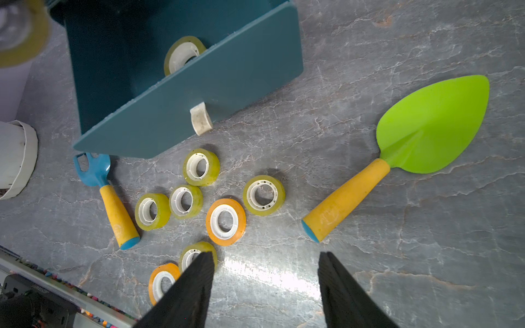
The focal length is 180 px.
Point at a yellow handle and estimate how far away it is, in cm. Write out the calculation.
Location: (330, 212)
Endpoints: (307, 234), (384, 160)
Size in pixels = √((384 − 307)² + (234 − 160)²) = 107 px
Physical size ≈ 10.4 cm
Distance from the camera = focal length × physical size ÷ size in pixels = 180 × 10.4 ÷ 107 = 17.5 cm
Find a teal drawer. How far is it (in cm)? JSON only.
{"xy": [135, 104], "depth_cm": 12.2}
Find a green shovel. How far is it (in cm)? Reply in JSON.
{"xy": [429, 126], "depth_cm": 18.6}
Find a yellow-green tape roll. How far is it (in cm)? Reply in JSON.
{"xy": [148, 223], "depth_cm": 26.0}
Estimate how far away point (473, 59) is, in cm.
19.0
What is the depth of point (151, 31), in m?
0.218
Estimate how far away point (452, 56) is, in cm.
19.6
